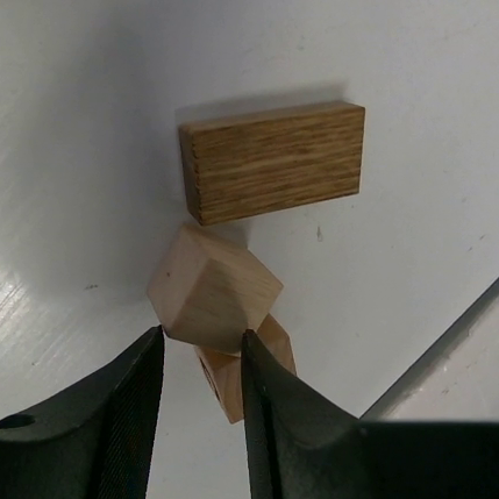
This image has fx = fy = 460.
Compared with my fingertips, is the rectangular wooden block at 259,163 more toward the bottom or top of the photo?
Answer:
Top
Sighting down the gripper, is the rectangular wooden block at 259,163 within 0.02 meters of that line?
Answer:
No
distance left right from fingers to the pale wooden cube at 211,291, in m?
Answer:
right 0.004
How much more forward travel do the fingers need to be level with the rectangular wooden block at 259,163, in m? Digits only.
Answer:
0.037
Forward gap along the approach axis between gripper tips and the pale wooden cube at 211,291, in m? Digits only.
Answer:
0.006
